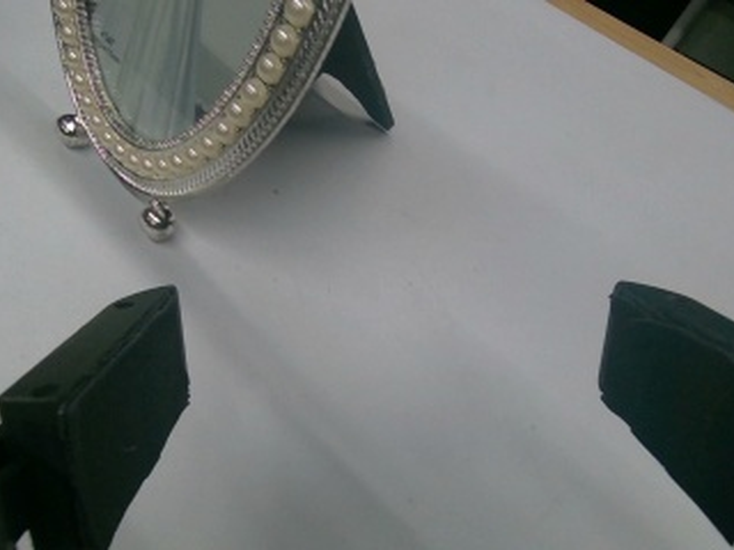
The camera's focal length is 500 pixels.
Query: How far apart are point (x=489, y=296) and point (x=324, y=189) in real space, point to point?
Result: 0.078 meters.
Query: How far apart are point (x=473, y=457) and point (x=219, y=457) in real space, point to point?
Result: 0.075 meters.
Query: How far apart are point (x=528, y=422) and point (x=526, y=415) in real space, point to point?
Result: 0.002 meters.
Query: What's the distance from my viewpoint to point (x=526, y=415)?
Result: 0.165 meters.
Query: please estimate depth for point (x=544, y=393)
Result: 0.172 meters.
